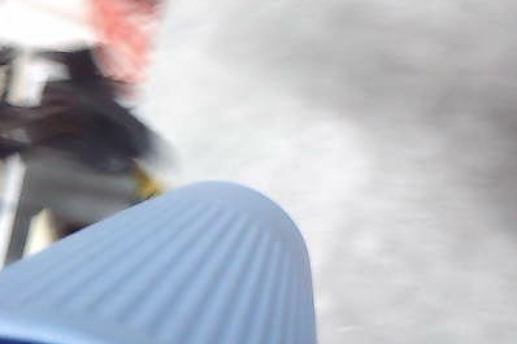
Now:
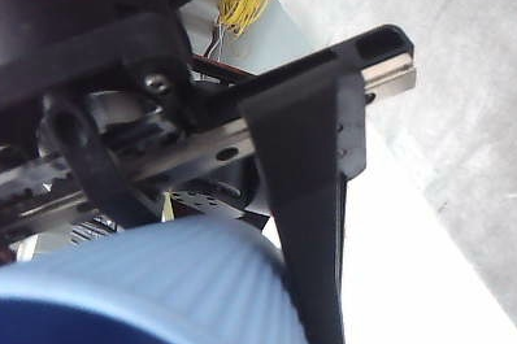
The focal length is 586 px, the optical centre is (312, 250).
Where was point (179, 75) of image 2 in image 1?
moved
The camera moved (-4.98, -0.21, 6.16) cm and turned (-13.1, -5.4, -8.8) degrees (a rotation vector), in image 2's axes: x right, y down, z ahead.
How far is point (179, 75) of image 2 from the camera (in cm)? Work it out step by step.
Match in image 1: it moved, so can't triangulate
Depth by eye: about 14.3 cm
